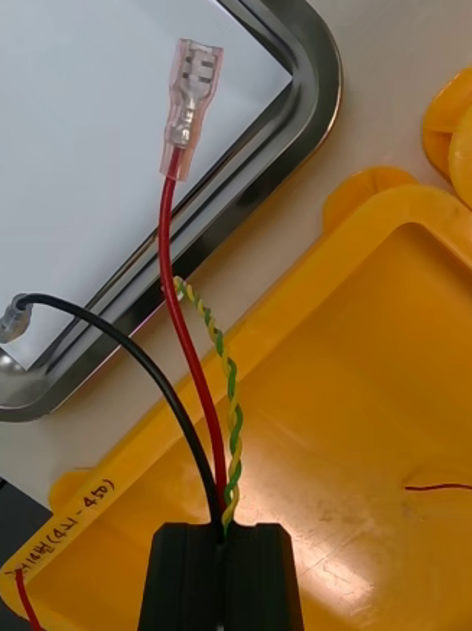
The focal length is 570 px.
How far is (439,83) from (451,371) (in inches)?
5.92

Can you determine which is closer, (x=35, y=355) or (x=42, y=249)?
(x=42, y=249)

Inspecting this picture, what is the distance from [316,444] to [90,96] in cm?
22.5

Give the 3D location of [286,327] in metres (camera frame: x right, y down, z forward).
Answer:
(0.020, 0.004, 0.232)

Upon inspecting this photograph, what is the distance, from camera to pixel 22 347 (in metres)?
0.316

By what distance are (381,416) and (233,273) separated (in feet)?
0.389

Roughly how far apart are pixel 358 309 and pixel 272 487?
0.127 meters

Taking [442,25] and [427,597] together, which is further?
[427,597]

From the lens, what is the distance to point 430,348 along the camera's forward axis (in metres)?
0.307

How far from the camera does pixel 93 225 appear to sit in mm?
282

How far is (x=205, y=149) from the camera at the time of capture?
26.2 centimetres

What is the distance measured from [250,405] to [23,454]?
0.476ft

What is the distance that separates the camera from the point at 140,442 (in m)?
0.262

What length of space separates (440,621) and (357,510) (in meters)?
0.115

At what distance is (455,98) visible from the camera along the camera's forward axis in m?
0.242

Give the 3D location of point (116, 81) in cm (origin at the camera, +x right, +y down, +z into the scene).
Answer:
(-5.5, -10.7, 25.0)

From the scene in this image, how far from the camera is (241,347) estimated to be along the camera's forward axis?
0.236 meters

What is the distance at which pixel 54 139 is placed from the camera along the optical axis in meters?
0.263

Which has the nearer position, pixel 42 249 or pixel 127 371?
pixel 42 249

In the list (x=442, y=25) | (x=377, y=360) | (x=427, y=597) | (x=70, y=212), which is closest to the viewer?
(x=442, y=25)

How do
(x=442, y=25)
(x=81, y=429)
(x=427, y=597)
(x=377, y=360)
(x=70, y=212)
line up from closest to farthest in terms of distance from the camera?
(x=442, y=25)
(x=70, y=212)
(x=377, y=360)
(x=81, y=429)
(x=427, y=597)

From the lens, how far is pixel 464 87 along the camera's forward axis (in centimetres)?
24.0

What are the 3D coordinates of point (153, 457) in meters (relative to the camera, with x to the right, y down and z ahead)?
(-0.038, 0.064, 0.265)
